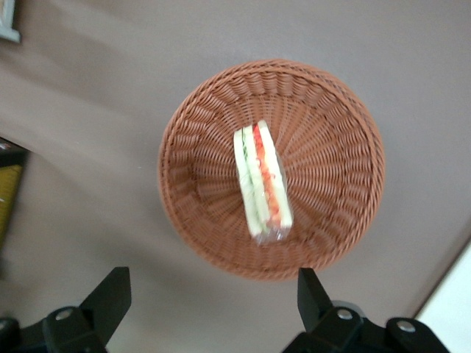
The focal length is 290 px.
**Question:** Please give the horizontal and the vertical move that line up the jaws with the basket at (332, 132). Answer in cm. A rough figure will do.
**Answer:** Right by 14 centimetres and up by 8 centimetres.

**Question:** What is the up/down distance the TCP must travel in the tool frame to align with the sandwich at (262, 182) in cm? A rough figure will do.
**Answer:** Up by 2 centimetres.

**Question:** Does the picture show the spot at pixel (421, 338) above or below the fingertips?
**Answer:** Below.

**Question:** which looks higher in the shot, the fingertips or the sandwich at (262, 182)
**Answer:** The sandwich at (262, 182).

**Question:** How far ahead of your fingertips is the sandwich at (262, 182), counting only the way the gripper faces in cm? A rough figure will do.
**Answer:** ~17 centimetres.

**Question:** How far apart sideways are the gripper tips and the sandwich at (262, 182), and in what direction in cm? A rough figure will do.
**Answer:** Right by 4 centimetres.

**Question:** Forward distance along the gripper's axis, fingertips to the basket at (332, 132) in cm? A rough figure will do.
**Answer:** ~25 centimetres.

